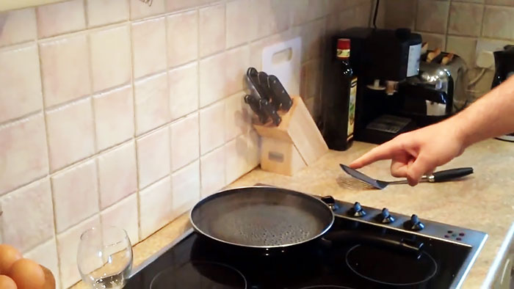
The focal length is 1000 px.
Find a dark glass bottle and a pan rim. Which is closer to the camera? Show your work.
Dark glass bottle: at (341, 103), depth ≈ 240.9 cm
Pan rim: at (260, 246), depth ≈ 186.4 cm
Comparison: 186.4 < 240.9
Answer: pan rim
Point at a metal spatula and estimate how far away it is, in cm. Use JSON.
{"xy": [426, 177], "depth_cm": 227.7}
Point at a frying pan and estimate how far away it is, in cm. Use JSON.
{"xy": [262, 217], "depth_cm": 204.8}
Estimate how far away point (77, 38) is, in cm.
172.8
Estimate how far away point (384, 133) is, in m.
2.51
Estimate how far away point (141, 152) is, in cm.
192.5
